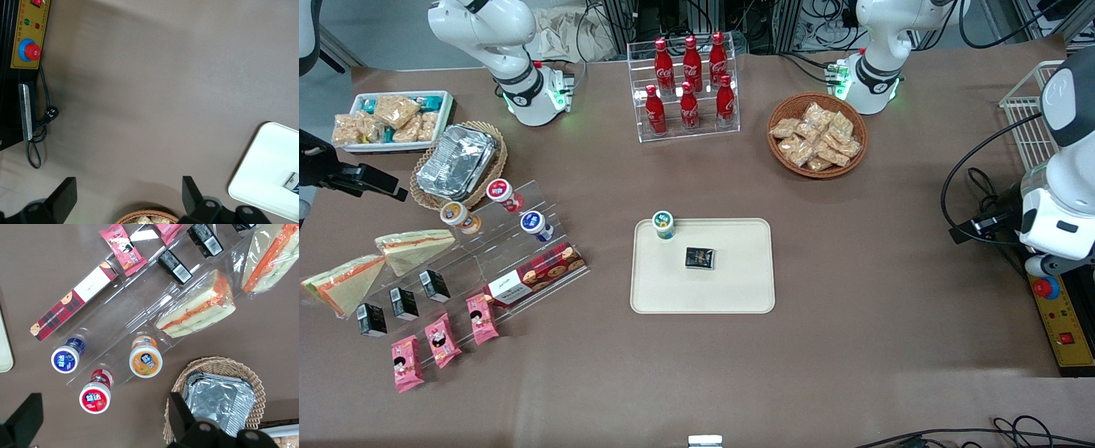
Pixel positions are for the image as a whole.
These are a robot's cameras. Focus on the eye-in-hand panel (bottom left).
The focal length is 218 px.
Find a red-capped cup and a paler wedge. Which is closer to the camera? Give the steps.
Red-capped cup: pixel (94, 398), depth ≈ 38.3 cm
Paler wedge: pixel (199, 305), depth ≈ 33.7 cm
Comparison: 33.7 < 38.3
Closer to the camera: paler wedge
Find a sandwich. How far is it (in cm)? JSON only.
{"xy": [273, 243], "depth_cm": 32.4}
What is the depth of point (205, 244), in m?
0.402
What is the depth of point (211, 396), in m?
0.543
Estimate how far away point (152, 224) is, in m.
0.528
